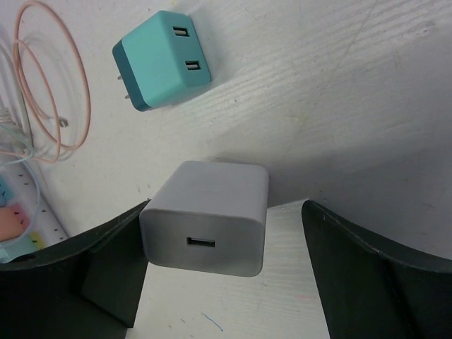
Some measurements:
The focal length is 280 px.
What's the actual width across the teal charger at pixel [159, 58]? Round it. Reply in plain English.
Close to 5 centimeters.
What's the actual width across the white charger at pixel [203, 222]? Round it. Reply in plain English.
Close to 5 centimeters.
